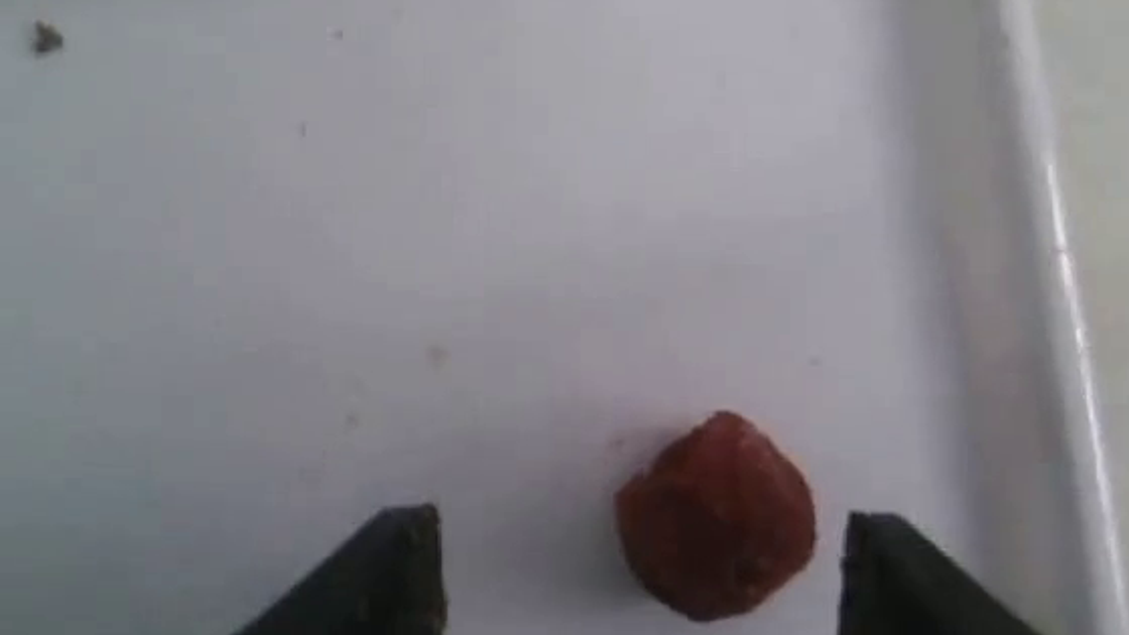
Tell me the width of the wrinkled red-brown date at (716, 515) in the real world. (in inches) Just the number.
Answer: 1
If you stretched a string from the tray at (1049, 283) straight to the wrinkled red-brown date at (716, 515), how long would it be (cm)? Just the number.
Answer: 7
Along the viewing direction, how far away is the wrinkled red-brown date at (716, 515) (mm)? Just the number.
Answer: 137
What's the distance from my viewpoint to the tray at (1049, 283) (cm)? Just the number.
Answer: 17
